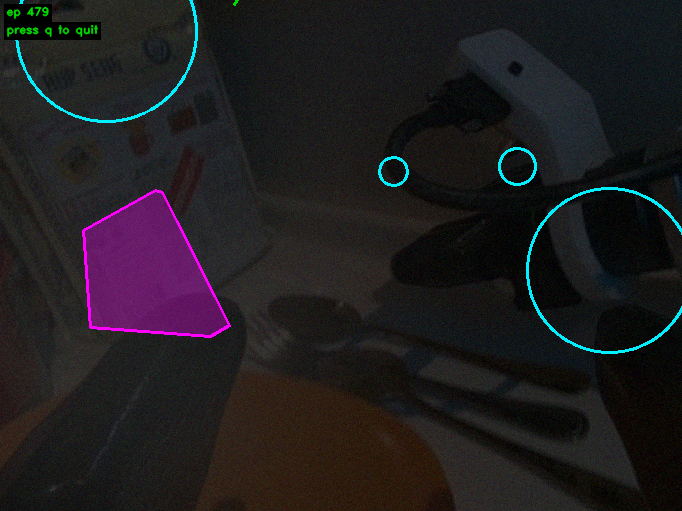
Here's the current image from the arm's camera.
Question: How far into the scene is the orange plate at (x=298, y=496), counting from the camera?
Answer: Approximately 8.6 inches

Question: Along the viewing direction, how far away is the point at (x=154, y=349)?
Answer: Approximately 2.9 inches

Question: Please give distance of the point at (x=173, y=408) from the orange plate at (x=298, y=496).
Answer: Approximately 6.6 inches

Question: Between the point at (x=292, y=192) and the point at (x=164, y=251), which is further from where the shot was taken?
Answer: The point at (x=292, y=192)

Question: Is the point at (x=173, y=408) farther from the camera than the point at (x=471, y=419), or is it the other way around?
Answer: The point at (x=471, y=419)

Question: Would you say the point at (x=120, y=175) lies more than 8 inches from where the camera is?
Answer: Yes

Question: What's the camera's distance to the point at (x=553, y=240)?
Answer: Approximately 8.0 inches

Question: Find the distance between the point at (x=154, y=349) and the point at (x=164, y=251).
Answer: Approximately 11.6 inches

